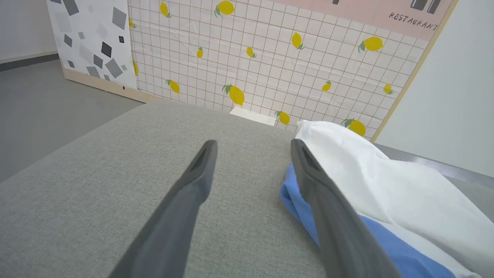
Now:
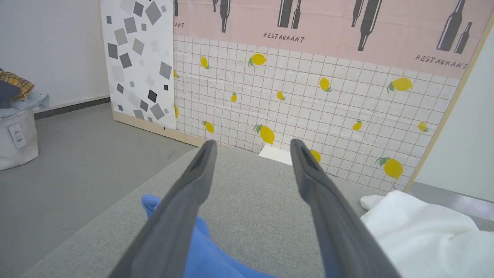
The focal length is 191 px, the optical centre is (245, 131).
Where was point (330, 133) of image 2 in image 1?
[300, 94]
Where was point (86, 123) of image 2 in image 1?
[32, 82]
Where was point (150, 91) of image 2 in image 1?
[103, 43]
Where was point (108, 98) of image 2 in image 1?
[56, 54]
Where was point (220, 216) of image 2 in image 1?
[164, 168]
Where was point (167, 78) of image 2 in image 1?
[122, 27]
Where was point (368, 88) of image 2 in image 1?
[340, 47]
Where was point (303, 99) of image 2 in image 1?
[274, 57]
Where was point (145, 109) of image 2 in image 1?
[99, 66]
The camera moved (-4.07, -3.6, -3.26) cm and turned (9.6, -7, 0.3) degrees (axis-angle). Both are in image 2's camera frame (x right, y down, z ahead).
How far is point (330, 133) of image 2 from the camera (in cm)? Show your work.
Match in image 1: (300, 94)
Lens distortion: small
Without the rotation = (300, 94) rotated by (-9.6, 7, -0.3) degrees = (325, 125)
Disparity in y = 125 - 133 = -8 px, too small to triangulate
Depth by eye ≈ 88.9 cm
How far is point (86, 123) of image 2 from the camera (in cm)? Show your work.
Match in image 1: (32, 82)
Lens distortion: too large to triangulate
Depth by eye ≈ 137.1 cm
